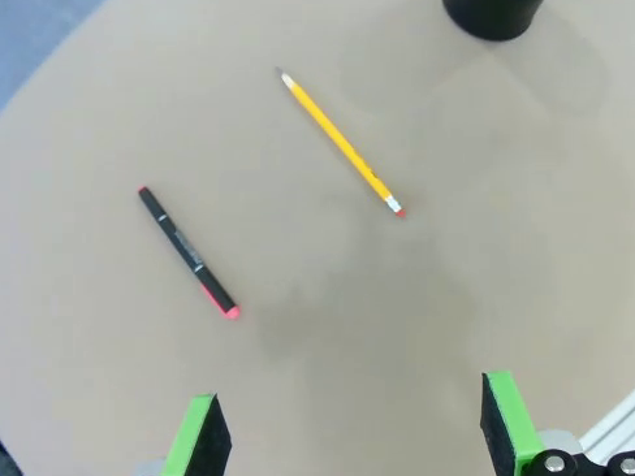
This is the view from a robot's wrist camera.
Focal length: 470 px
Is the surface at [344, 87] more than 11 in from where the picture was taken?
yes

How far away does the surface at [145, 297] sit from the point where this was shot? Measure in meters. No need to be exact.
approx. 0.39 m

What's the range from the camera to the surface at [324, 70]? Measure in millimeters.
approx. 376 mm

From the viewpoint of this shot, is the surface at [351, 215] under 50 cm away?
yes

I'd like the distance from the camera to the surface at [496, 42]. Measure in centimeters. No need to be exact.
approx. 36 cm

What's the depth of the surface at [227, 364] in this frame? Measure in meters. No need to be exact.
approx. 0.38 m

